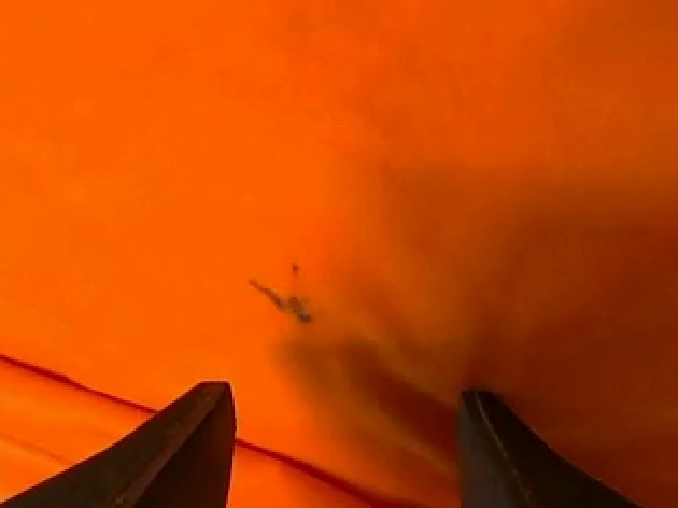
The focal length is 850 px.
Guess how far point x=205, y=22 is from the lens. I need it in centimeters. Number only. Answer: 13.7
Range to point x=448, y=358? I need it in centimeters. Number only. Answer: 14.2
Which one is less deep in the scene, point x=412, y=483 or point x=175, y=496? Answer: point x=175, y=496
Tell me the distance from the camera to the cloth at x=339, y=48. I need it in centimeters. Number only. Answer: 12.6
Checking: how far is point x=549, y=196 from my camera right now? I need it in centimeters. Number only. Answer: 11.9
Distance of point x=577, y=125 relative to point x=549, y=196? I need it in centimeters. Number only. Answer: 1.1
